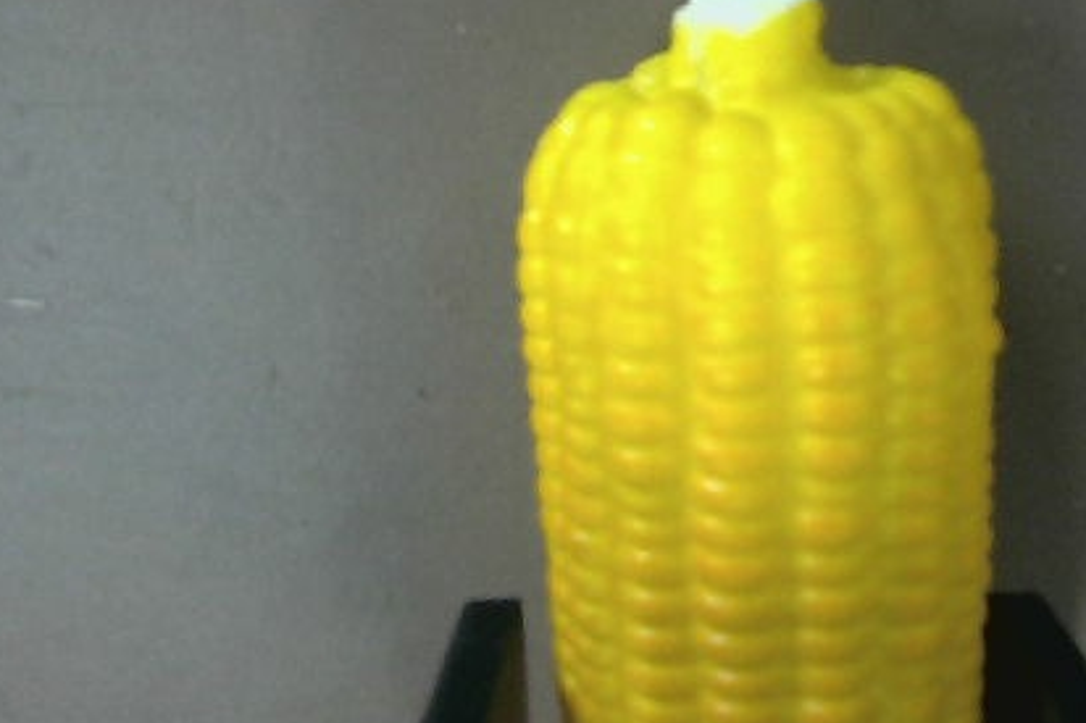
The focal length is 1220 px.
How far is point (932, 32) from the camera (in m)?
0.148
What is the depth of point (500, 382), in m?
0.159
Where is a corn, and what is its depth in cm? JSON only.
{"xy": [755, 243], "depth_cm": 10.7}
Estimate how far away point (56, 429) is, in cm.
16.1
